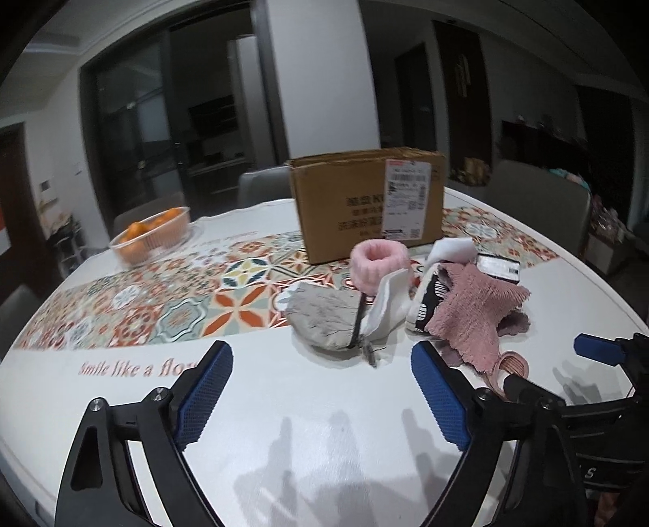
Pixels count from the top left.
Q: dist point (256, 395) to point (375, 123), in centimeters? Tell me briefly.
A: My estimate is 162.5 cm.
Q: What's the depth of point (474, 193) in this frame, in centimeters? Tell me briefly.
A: Around 200.8 cm.
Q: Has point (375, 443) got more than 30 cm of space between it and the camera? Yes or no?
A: No
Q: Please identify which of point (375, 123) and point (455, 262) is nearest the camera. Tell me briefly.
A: Closer: point (455, 262)
